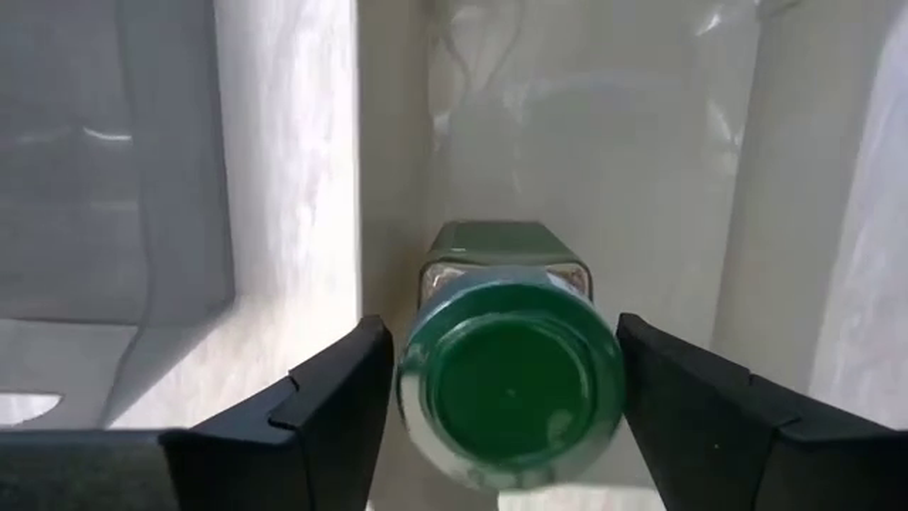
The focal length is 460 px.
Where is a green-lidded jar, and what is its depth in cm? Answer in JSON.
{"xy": [512, 368], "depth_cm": 8.1}
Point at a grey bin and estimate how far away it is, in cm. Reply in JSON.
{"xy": [118, 260], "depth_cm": 20.1}
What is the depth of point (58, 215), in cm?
19.7
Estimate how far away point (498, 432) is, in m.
0.084
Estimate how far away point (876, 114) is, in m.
0.176
